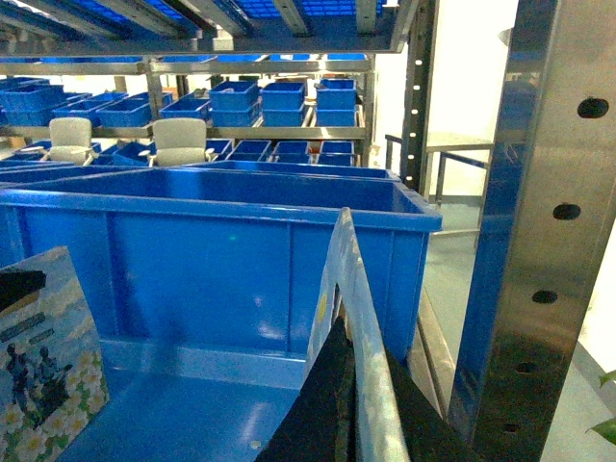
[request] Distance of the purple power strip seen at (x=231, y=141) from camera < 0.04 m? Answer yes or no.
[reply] The camera can't see the purple power strip from here.
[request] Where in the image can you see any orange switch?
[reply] No orange switch in view, so I can't say.
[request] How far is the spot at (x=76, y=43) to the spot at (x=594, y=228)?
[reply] 1.115 m
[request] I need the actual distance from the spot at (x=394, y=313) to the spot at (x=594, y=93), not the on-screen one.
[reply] 0.270 m
